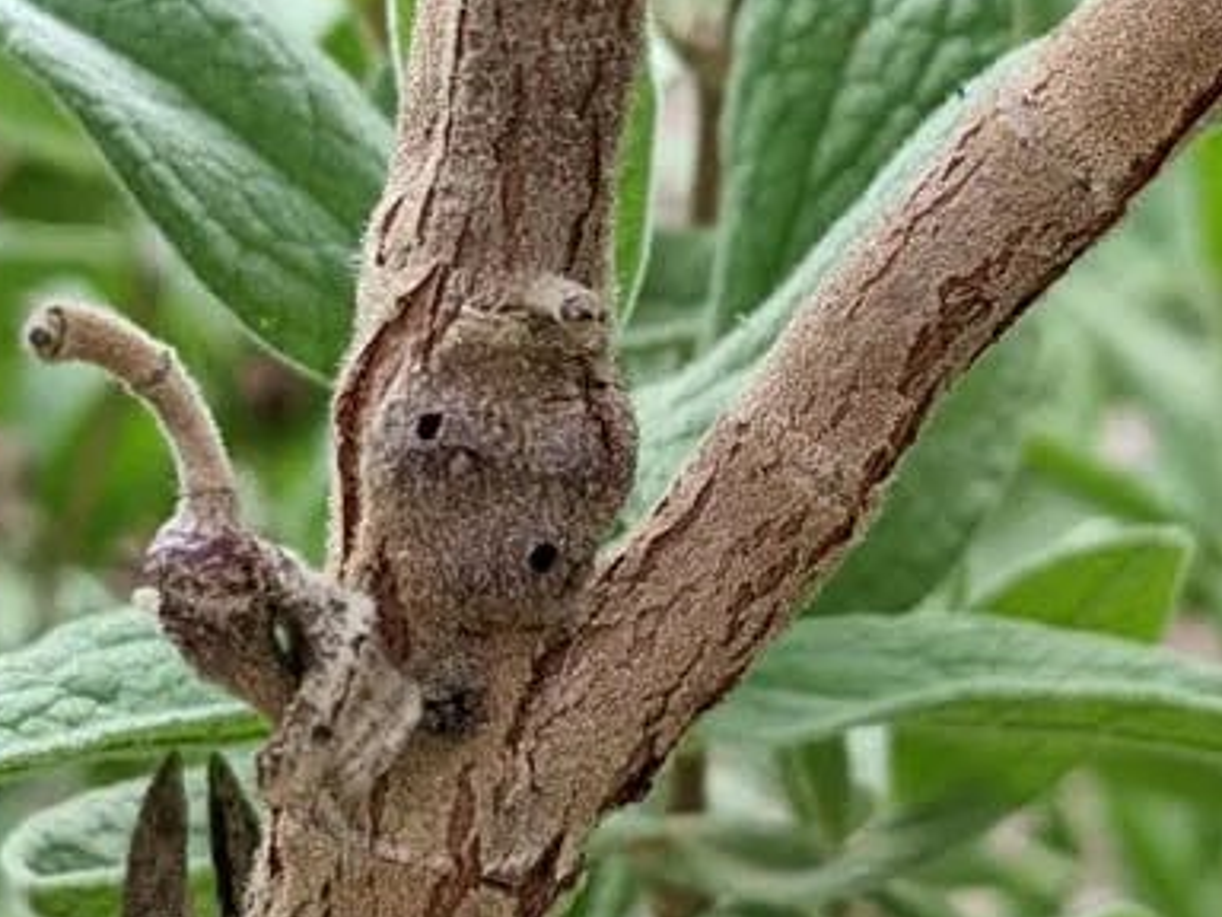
Operator: In terms of distance to the camera, which is greater: the green leaf at (x=173, y=103) or the light brown branch at (x=154, y=393)?
Robot: green leaf
Operator: What's the z-distance of the fuzzy gray-green leaf at (x=860, y=42) from the camera (cm)? Leave out the unit.
Robot: 25.2
